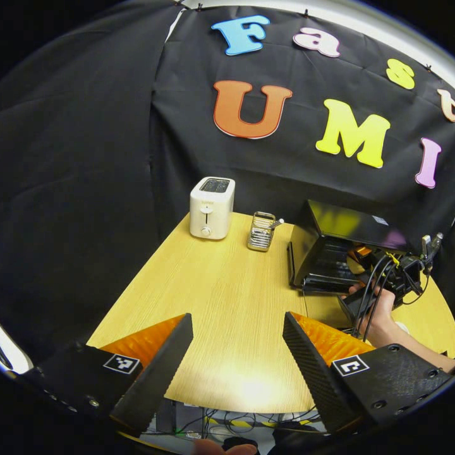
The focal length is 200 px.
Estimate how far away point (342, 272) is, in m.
0.485
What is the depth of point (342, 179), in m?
0.772
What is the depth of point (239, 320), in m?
0.385
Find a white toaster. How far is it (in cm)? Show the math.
Pixel: (213, 191)
Opposite edges: (190, 206), (232, 209)
Apparent span = sqrt((232 - 190)^2 + (209 - 206)^2) = 42 px
Physical span: about 11.9 cm
Depth = focal length * physical span / apparent span = 200 * 11.9 / 42 = 56.7 cm
